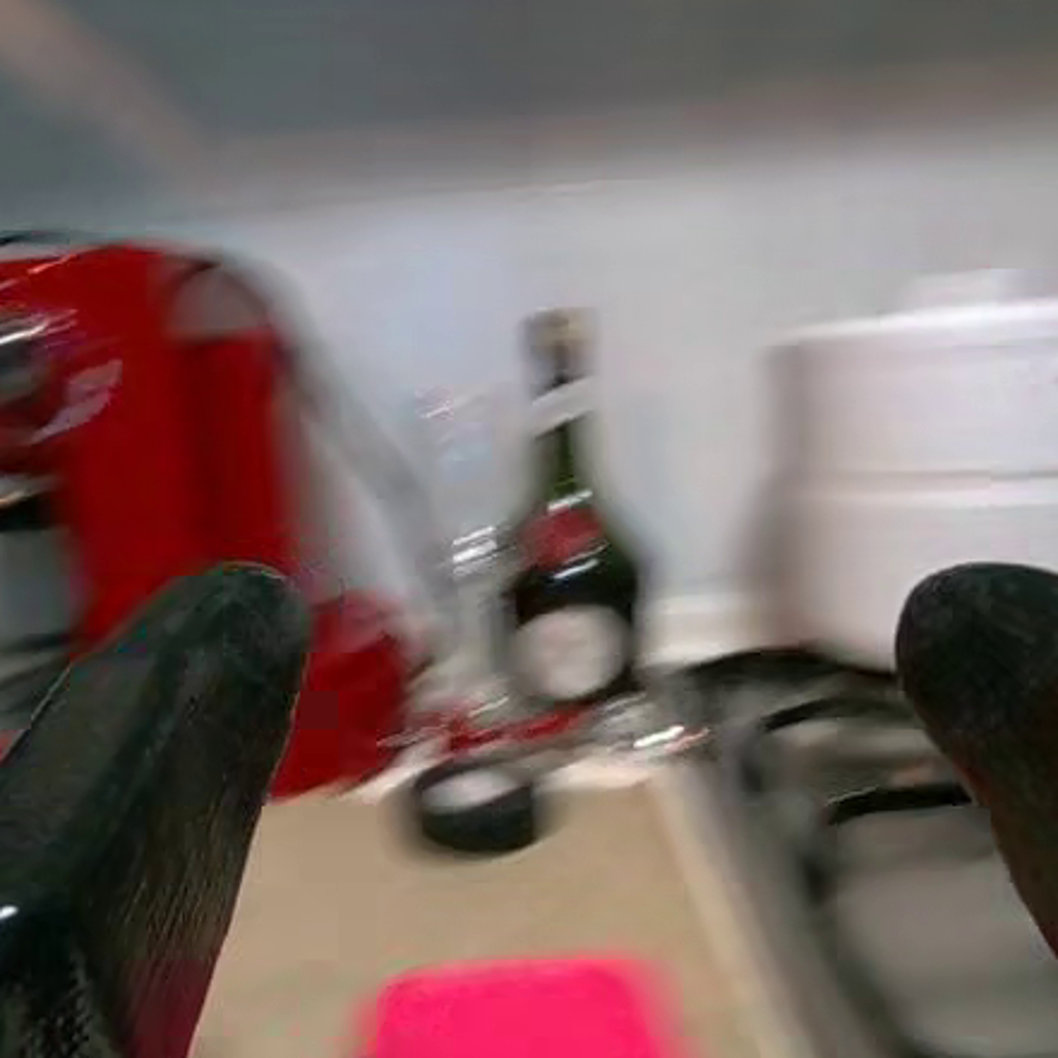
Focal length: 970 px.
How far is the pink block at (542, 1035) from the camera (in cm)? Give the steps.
Physical size ~ 6.3 cm
Edges: (365, 1035), (677, 1035)
Size in the image = 677 - 365 = 312 px
Distance = focal length * physical size / size in the image = 970 * 6.3 / 312 = 19.6 cm
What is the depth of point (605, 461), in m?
0.668
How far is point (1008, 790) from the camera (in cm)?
8.3
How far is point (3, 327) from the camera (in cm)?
44.8
